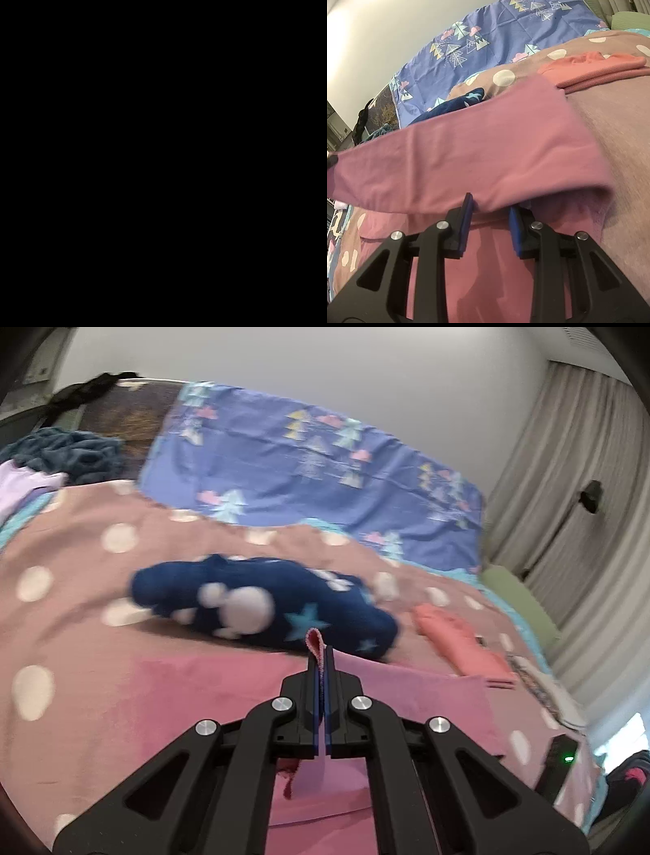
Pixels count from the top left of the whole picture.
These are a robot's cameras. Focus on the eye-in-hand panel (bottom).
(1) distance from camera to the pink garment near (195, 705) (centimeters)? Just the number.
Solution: 19.9
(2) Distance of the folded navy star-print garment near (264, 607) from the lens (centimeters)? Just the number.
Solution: 29.9
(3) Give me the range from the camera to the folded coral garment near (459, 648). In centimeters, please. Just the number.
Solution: 45.1
